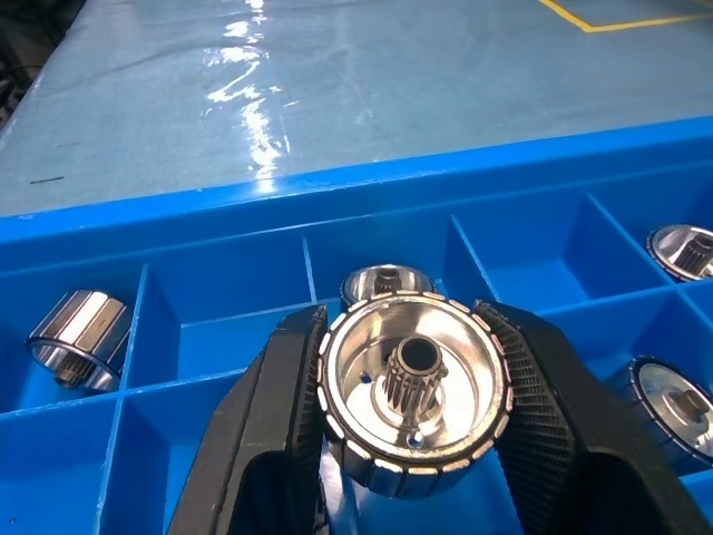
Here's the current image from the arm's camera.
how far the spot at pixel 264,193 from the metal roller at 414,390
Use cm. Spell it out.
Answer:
nine centimetres
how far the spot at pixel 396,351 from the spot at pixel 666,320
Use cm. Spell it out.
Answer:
eleven centimetres
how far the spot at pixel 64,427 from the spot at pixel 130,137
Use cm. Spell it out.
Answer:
twenty-three centimetres
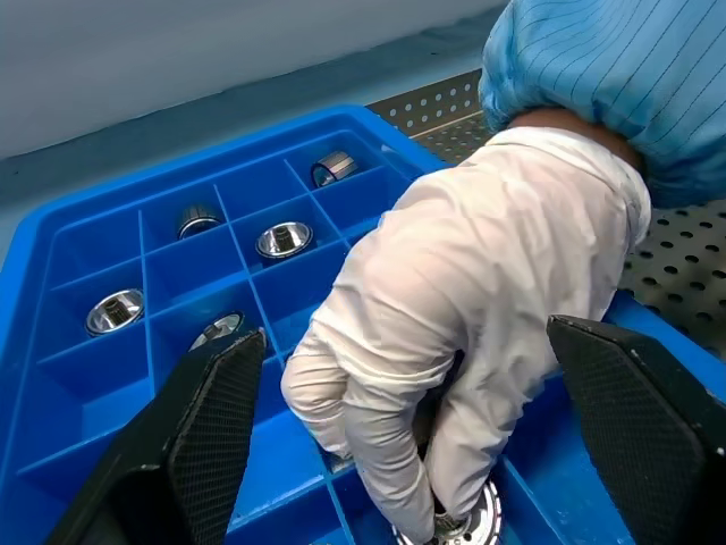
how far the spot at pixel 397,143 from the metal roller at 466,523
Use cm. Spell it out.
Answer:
twenty centimetres
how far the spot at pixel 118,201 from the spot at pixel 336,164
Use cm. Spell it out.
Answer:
fifteen centimetres
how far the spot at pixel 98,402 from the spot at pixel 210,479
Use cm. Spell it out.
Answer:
twenty centimetres
